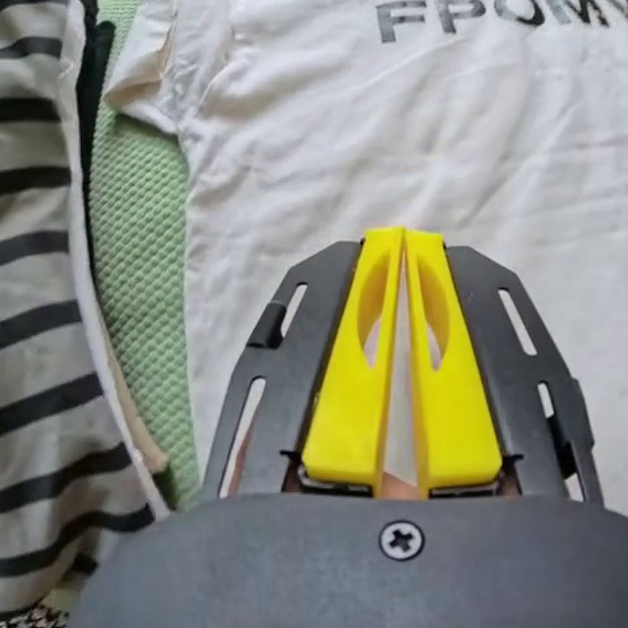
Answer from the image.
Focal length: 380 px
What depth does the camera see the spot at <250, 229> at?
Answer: About 23.8 centimeters.
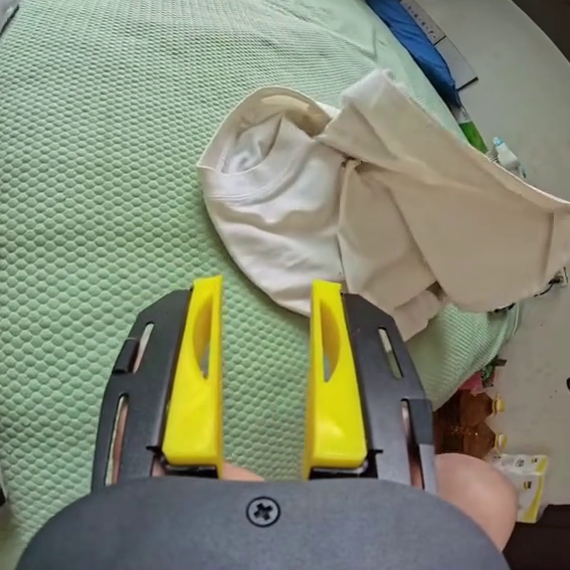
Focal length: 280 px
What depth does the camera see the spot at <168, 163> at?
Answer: About 21.2 centimeters.
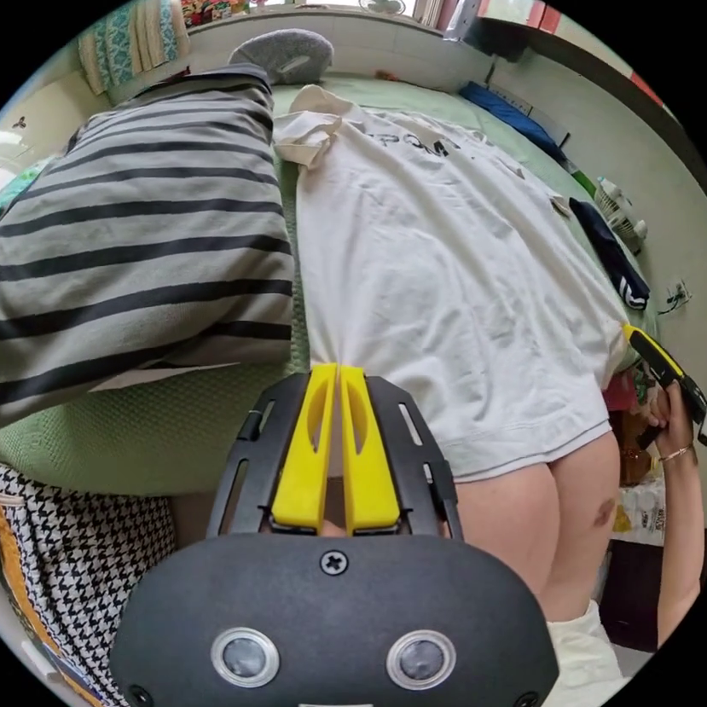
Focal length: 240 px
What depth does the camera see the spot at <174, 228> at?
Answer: About 13.7 centimeters.
